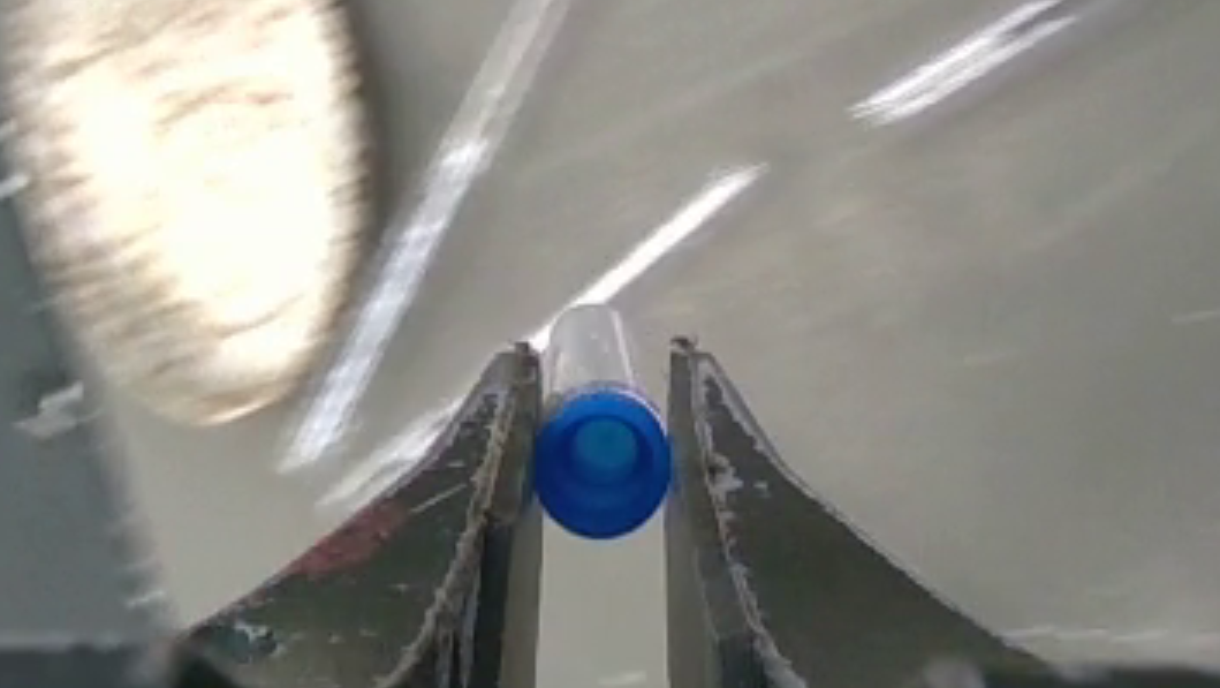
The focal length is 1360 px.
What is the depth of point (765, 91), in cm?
33.6
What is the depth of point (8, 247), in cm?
41.6
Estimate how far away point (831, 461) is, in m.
0.329
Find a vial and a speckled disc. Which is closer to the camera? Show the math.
Vial: at (603, 444), depth ≈ 12.5 cm
Speckled disc: at (181, 67), depth ≈ 39.1 cm
Comparison: 12.5 < 39.1
Answer: vial
